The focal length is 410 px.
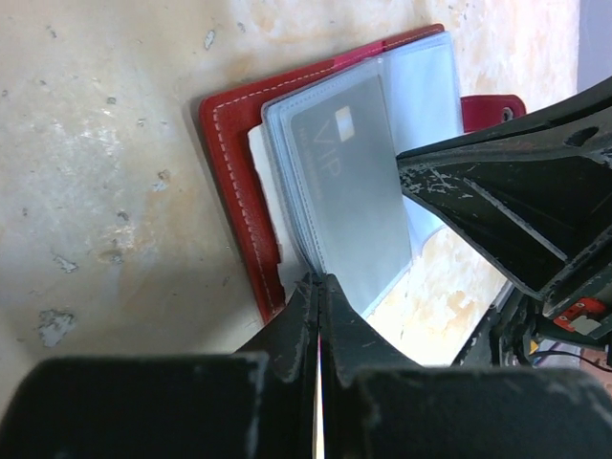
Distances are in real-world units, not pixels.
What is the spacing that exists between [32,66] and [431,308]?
225mm

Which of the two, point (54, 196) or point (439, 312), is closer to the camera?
point (54, 196)

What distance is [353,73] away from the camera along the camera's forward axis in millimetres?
151

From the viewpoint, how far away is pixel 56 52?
3.59 inches

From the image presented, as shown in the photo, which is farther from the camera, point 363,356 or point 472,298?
point 472,298

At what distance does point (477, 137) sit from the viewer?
15.7cm

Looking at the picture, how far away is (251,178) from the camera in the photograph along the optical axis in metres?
0.13

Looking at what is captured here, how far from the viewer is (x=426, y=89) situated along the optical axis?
0.630ft

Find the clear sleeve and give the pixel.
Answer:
(329, 205)

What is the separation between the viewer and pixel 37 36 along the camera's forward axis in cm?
8.8

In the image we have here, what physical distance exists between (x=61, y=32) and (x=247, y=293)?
0.09 meters

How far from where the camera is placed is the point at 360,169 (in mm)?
158

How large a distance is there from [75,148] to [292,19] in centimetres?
8.4

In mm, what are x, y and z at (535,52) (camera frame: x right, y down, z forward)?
(200, -154, 350)

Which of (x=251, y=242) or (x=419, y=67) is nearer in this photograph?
(x=251, y=242)

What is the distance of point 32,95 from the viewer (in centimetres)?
8.9

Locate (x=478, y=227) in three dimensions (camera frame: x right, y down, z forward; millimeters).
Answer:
(72, -1, 170)

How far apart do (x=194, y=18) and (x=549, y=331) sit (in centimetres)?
38.9
